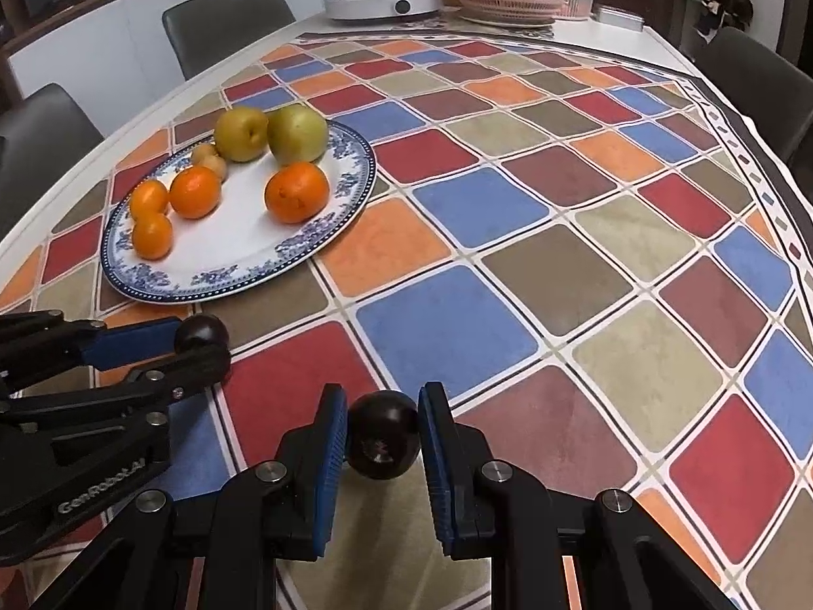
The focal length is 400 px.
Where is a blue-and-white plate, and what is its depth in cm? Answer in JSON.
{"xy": [228, 251], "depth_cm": 24.6}
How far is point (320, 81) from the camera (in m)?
0.451
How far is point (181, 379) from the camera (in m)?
0.143
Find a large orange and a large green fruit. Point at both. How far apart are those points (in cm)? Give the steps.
Large orange: at (297, 191), depth: about 23.4 cm
Large green fruit: at (297, 132), depth: about 27.5 cm
Gap in the image plane: about 5.6 cm
Depth gap = 27.5 - 23.4 = 4.1 cm
Distance = sqrt(gap in the image plane^2 + depth gap^2) = sqrt(5.6^2 + 4.1^2) = 6.9 cm
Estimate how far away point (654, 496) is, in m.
0.125
